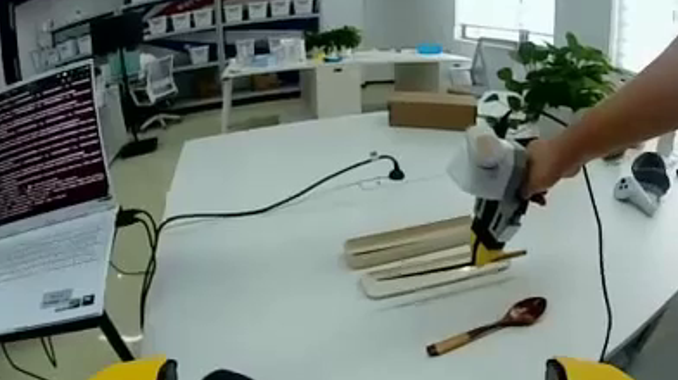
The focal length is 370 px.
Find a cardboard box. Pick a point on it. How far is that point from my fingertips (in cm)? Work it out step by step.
Where the fingertips would meet: at (376, 339), depth ≈ 12.4 cm
Cardboard box: at (412, 109), depth ≈ 115.3 cm
Ahead = object depth − fingertip depth = 115.3 − 12.4 = 102.9 cm
Right of the fingertips ≈ 9.4 cm
Down from the fingertips ≈ -33.6 cm
Straight-line distance = √(ahead² + right² + down²) = √(102.9² + 9.4² + (-33.6)²) = 108.7 cm
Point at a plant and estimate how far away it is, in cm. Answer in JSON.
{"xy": [569, 75], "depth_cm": 102.0}
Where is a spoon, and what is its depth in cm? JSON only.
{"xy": [528, 311], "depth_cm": 44.8}
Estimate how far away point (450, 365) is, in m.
0.39
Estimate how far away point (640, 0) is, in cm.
188.3
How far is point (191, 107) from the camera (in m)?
4.27
